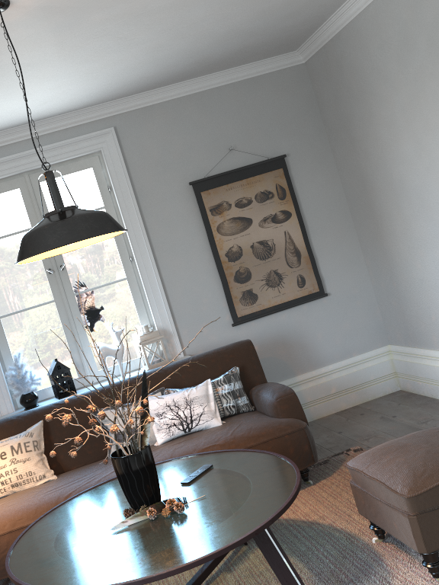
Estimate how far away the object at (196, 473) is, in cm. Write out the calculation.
Opposite edges: (182, 485), (211, 464)
True size ≈ 17.0 cm
Size in pixels = sqrt((211 - 182)^2 + (485 - 464)^2) = 36 px
Focal length ≈ 680 px
Distance from the camera = focal length * true size / size in pixels = 680 * 17.0 / 36 = 321.1 cm
